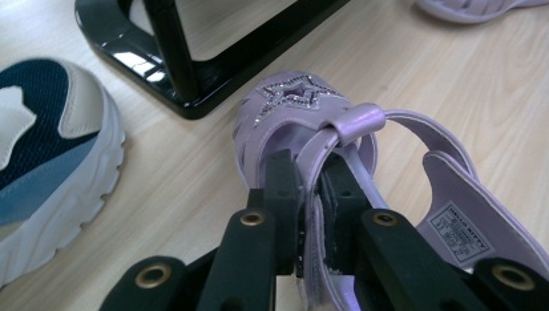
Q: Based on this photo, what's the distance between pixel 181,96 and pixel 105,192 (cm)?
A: 7.4 centimeters
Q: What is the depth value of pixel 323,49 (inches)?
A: 9.7 inches
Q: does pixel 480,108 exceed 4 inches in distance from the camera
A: yes
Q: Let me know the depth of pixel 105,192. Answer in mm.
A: 168 millimeters
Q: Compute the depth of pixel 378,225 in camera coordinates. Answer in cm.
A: 6.9 centimeters
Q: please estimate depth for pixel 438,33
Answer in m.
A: 0.265 meters
